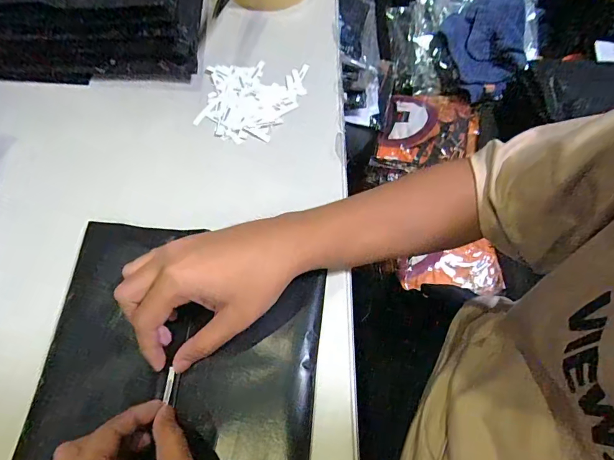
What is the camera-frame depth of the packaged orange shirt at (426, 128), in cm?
86.3
